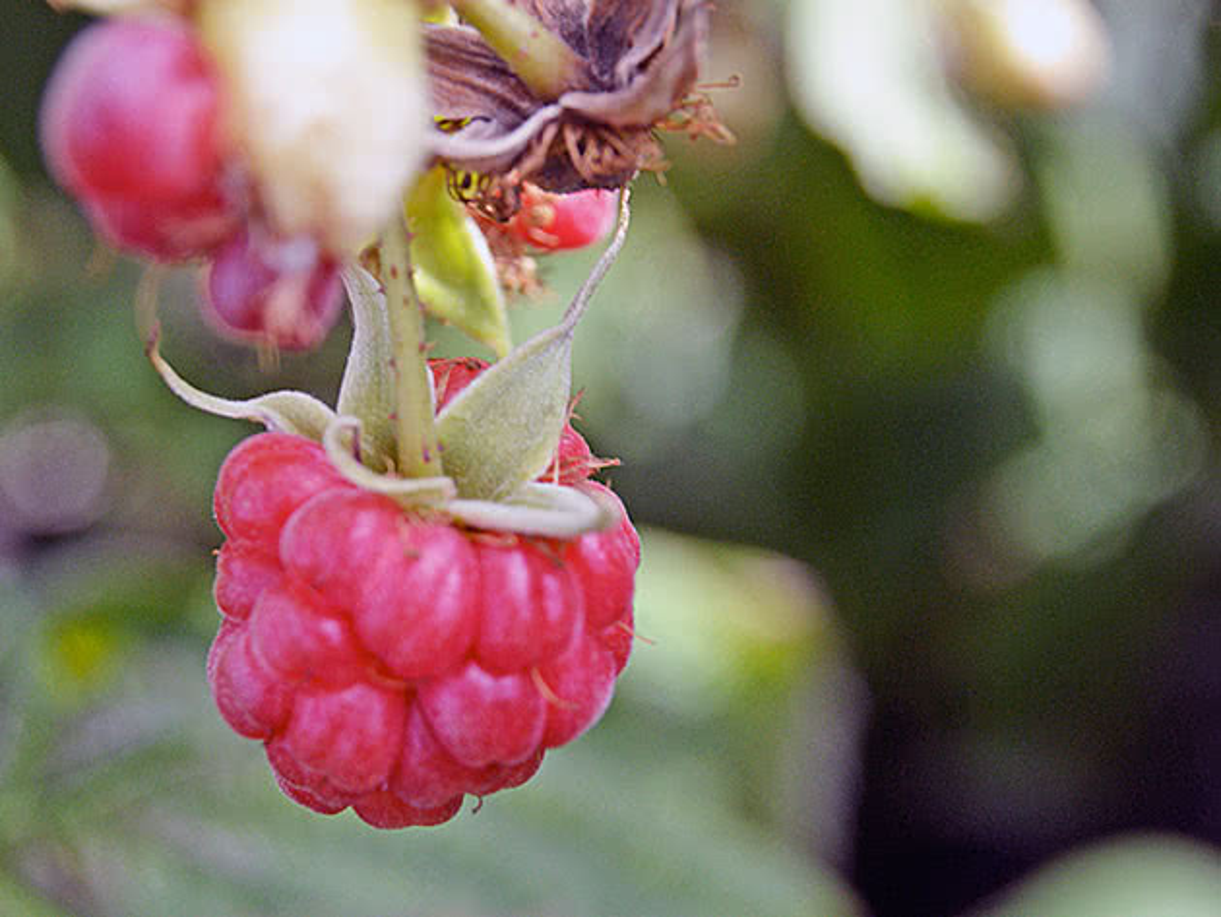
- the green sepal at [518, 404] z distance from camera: 93 mm.
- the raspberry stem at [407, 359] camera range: 85 mm.
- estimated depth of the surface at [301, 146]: 71 mm.
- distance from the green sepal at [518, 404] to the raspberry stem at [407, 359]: 9 mm.
